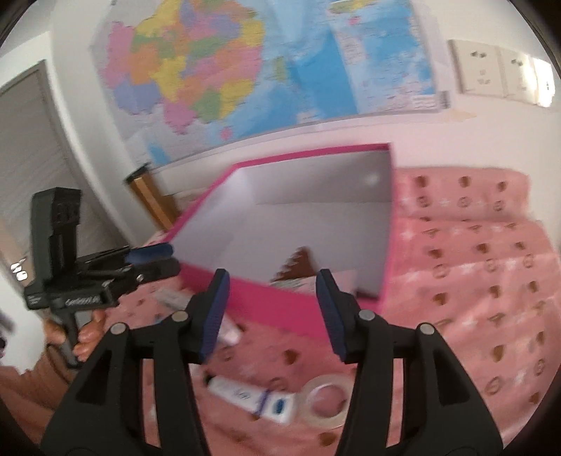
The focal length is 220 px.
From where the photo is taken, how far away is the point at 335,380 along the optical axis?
6.08 inches

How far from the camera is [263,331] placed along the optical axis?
0.24 meters

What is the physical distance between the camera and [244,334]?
0.795 ft

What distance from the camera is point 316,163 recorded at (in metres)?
0.34

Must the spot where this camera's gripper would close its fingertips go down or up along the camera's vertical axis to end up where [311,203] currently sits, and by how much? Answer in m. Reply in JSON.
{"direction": "up", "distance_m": 0.068}

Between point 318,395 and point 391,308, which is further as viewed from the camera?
point 391,308

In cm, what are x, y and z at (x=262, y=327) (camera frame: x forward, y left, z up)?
(24.3, 1.2, -13.3)

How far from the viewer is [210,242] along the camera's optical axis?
1.201 feet

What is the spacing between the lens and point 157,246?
21.8 centimetres

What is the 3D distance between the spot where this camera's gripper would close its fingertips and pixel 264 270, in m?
0.19

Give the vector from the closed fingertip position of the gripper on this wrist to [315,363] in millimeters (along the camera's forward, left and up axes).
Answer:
(55, -44, -111)

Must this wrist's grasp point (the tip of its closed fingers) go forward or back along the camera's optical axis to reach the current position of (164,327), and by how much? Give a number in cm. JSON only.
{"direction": "back", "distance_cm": 6.3}

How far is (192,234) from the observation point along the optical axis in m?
0.33

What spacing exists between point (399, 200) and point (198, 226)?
0.33 meters

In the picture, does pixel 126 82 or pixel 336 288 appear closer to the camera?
pixel 336 288

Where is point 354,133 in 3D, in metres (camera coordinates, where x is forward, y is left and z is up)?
(0.310, -0.132, 0.140)

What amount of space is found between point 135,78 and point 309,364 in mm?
727

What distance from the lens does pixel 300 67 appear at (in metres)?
0.27

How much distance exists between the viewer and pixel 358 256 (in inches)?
10.44

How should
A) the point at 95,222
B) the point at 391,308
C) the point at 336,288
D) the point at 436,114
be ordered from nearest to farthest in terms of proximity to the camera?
the point at 336,288
the point at 391,308
the point at 436,114
the point at 95,222

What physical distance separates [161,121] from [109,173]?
2.265 ft

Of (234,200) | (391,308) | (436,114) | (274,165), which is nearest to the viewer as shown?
(391,308)

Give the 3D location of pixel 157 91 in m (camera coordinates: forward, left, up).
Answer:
(0.418, 0.291, 0.327)

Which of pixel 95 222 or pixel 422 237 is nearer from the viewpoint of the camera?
pixel 422 237

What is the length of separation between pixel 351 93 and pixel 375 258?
0.788 ft

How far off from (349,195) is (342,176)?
1.51 inches

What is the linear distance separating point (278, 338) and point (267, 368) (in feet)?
0.13
